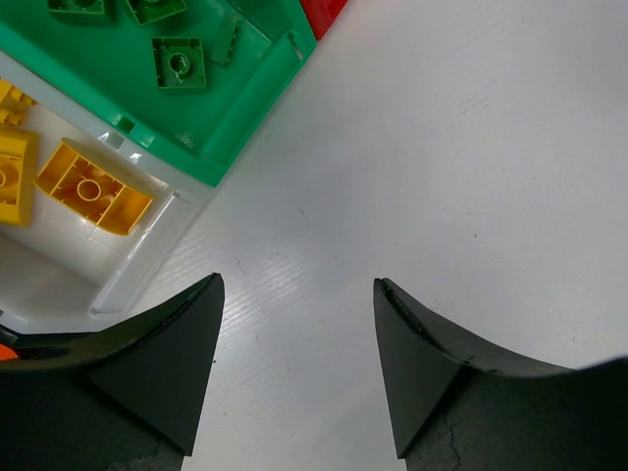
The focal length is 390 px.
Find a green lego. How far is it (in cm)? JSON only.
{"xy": [180, 63], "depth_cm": 25.0}
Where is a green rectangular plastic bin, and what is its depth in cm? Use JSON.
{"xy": [197, 130], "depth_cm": 27.4}
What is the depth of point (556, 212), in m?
0.366
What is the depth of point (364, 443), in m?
0.370
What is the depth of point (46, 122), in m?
0.252
